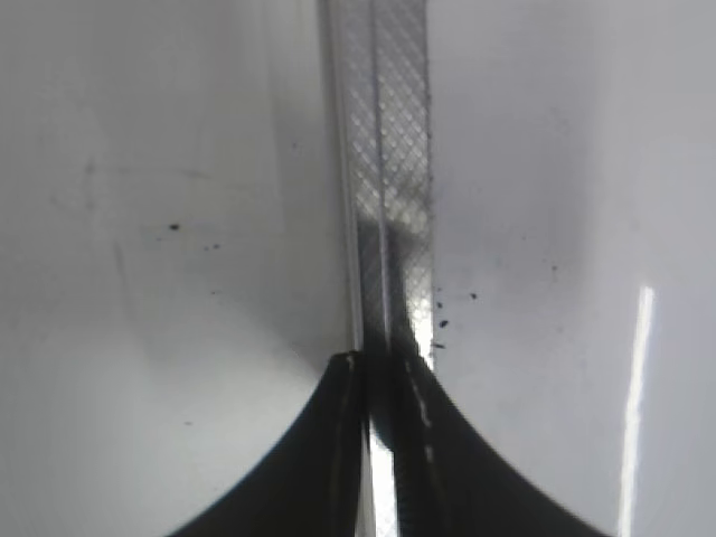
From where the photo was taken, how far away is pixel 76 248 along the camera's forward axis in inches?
4.42

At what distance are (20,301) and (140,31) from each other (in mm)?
60

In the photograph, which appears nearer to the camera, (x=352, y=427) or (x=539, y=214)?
(x=352, y=427)

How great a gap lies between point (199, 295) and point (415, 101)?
2.38 inches

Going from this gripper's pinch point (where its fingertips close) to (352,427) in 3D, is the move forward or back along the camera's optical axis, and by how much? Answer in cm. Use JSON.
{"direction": "back", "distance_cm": 3.2}

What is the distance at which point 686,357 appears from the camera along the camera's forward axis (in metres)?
0.134

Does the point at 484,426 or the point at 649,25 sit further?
the point at 484,426

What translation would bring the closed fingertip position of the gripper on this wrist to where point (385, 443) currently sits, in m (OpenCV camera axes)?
(0.004, 0.009, 0.007)

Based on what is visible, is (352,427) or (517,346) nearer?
(352,427)

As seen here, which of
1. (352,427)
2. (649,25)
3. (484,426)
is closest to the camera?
(352,427)

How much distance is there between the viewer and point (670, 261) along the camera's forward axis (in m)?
0.126

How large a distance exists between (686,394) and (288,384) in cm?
9.8

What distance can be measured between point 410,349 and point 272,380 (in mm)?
32

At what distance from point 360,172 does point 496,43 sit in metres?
0.036

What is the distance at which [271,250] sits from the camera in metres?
0.116

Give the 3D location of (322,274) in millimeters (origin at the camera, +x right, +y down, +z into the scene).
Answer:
(-8, 5, 119)

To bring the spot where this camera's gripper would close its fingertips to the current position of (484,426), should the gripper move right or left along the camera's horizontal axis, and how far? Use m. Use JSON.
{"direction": "right", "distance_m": 0.028}

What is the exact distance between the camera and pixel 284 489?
0.071m

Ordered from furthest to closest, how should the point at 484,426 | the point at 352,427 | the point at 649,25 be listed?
1. the point at 484,426
2. the point at 649,25
3. the point at 352,427

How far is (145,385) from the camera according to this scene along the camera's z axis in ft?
0.403

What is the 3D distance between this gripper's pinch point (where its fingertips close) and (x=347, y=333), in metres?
0.018

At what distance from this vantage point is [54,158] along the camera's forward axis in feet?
0.350

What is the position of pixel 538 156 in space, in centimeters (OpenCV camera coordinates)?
(3.8, -2.0, 11.5)

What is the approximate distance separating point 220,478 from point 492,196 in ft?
0.298

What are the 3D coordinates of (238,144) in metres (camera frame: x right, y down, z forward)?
(-0.024, -0.021, 0.110)

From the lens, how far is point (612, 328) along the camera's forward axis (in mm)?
129

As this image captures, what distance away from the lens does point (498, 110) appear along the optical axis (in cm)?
11.1
